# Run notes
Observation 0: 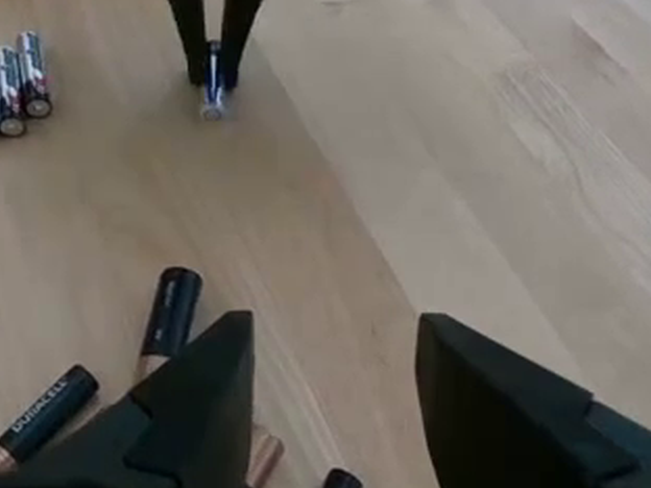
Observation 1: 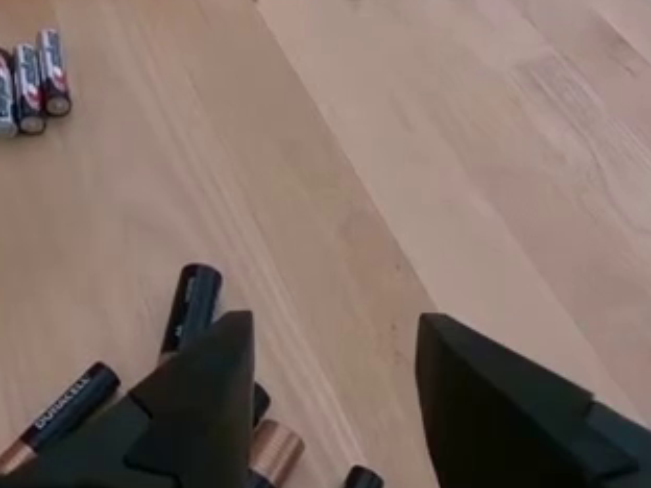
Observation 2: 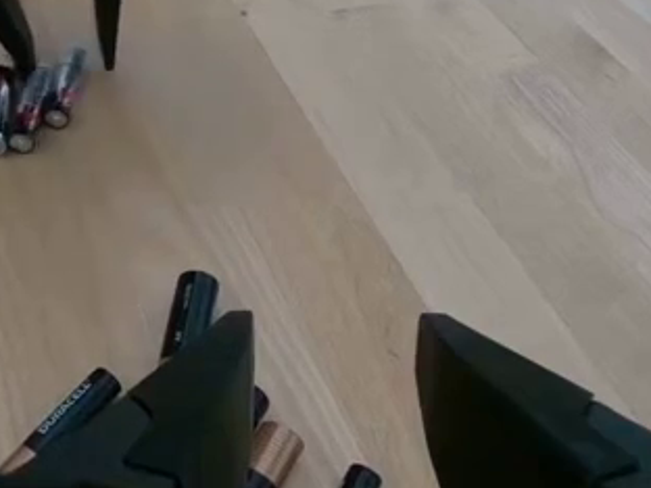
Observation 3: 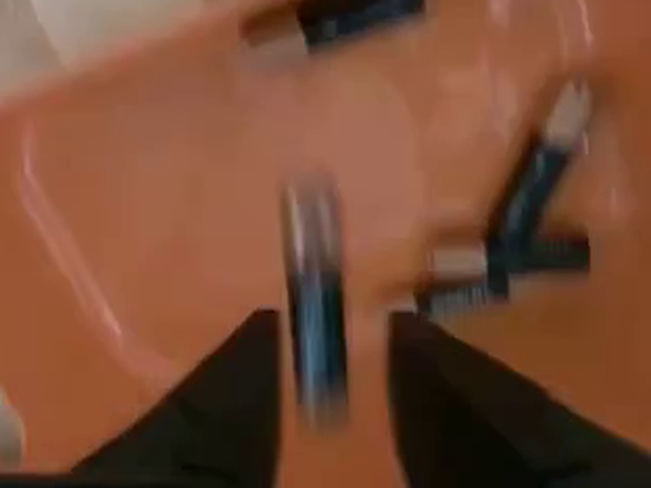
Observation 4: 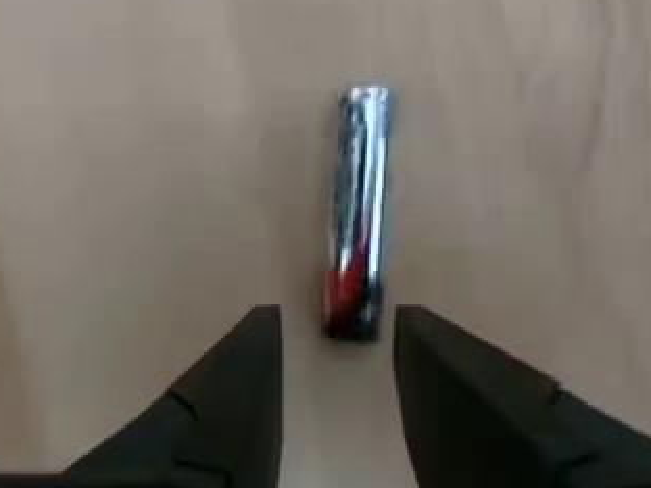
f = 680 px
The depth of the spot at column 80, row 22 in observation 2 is 0.303 m.
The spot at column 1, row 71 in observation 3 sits 0.191 m from the camera.
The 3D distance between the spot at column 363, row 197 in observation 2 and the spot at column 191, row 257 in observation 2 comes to 0.074 m.
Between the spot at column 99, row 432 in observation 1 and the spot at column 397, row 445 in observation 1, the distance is 0.151 m.
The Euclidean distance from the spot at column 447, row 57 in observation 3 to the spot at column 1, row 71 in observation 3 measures 0.129 m.
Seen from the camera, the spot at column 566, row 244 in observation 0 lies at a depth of 0.272 m.
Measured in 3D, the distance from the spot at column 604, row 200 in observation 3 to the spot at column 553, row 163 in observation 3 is 0.025 m.
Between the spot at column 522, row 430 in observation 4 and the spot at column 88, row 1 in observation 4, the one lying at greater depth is the spot at column 88, row 1 in observation 4.
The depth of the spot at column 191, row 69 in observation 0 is 0.277 m.
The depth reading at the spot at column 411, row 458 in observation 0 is 0.205 m.
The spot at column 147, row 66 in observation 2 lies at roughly 0.292 m from the camera.
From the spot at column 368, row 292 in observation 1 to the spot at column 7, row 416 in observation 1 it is 0.118 m.
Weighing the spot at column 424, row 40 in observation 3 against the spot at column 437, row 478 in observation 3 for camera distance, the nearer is the spot at column 437, row 478 in observation 3.
